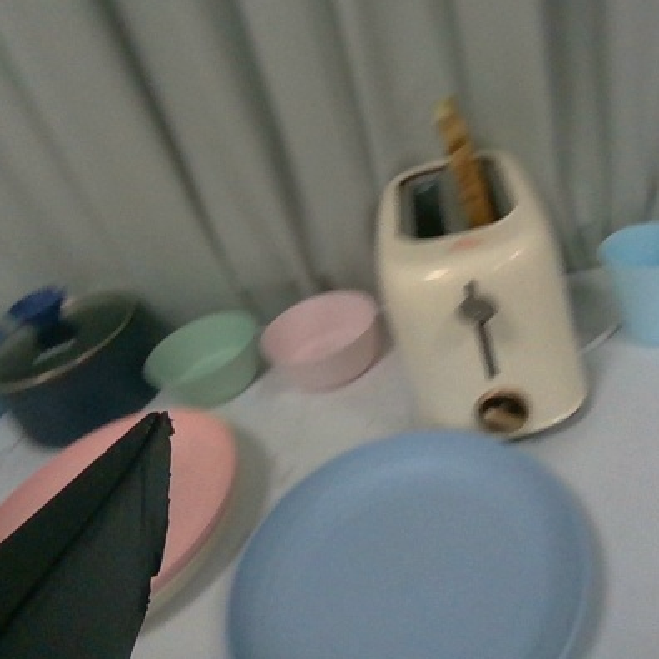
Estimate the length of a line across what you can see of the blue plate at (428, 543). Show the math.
Physical size ~ 22.8 cm
Opposite edges: (247, 545), (589, 545)
Size in pixels = 589 - 247 = 342 px
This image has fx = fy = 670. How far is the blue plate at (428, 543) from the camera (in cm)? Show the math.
Depth = focal length * physical size / size in pixels = 670 * 22.8 / 342 = 44.7 cm
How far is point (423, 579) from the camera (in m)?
0.418
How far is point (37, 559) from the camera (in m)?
0.070
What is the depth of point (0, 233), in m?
0.722
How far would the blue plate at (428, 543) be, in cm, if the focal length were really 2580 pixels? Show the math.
Depth = focal length * physical size / size in pixels = 2580 * 22.8 / 342 = 172.0 cm
